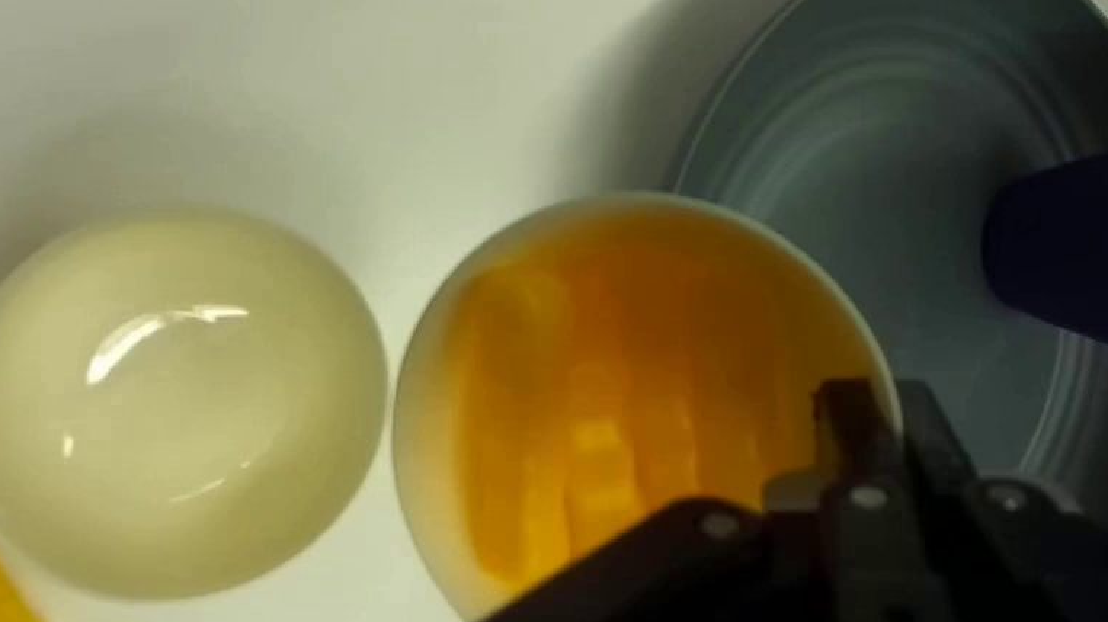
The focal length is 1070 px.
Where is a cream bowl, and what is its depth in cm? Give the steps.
Position in the image: (175, 409)
Endpoints: (135, 220), (196, 596)
Size in the image = sqrt((196 - 135)^2 + (596 - 220)^2) = 381 px
Physical size: about 8.0 cm
Distance from the camera = focal length * physical size / size in the image = 1070 * 8.0 / 381 = 22.5 cm
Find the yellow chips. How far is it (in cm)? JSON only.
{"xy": [605, 442], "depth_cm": 17.4}
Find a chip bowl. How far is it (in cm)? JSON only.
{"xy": [435, 429], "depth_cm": 17.4}
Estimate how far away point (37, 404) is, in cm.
21.5
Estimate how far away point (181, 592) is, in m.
0.223
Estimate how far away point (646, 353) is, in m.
0.174
